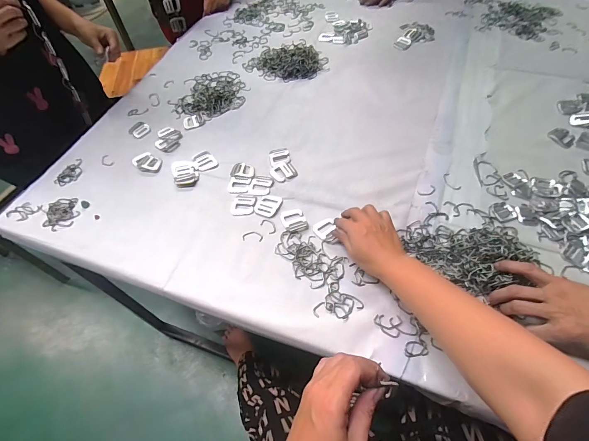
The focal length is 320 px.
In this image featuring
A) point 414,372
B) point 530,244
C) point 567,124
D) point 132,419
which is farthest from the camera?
point 132,419

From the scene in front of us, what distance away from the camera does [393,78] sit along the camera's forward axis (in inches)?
31.01

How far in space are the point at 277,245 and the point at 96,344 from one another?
1194mm

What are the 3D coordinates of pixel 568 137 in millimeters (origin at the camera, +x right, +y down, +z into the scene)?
(544, -164, 633)

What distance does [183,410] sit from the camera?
1.108 m

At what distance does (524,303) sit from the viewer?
0.403 meters

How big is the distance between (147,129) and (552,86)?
36.78 inches

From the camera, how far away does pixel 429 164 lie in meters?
0.612

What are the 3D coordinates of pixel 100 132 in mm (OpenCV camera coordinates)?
(-466, -210, 765)

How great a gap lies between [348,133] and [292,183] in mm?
180

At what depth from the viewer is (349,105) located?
0.734 meters

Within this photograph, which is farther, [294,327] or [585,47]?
[585,47]

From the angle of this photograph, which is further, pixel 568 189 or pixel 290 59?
pixel 290 59

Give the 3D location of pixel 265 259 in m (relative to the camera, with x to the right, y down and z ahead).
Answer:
(-0.048, 0.064, 0.522)

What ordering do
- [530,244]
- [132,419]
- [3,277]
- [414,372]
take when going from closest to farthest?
[414,372] < [530,244] < [132,419] < [3,277]

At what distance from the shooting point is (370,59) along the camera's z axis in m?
0.843

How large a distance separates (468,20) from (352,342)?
998mm

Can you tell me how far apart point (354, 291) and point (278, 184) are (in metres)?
0.251

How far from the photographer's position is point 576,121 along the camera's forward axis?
65.4 cm

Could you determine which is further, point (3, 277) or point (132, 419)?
point (3, 277)

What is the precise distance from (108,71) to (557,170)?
57.70 inches

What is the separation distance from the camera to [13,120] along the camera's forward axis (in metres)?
0.756

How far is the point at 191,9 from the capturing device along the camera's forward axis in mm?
1046
